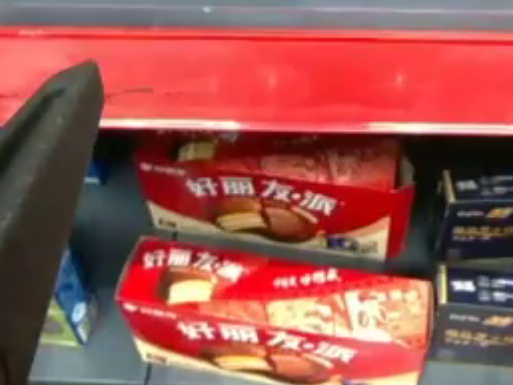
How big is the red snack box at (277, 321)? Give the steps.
True size ≈ 23.2 cm
Opposite edges: (116, 296), (425, 345)
Size in pixels = √((425 − 116)² + (345 − 296)²) = 313 px
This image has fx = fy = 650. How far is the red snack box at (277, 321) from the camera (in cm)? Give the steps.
Depth = focal length × true size / size in pixels = 650 × 23.2 / 313 = 48.2 cm
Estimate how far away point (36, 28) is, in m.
0.26
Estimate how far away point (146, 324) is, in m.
0.50
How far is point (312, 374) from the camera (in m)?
0.51
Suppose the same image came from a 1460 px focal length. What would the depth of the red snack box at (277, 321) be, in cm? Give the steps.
Depth = focal length × true size / size in pixels = 1460 × 23.2 / 313 = 108.2 cm
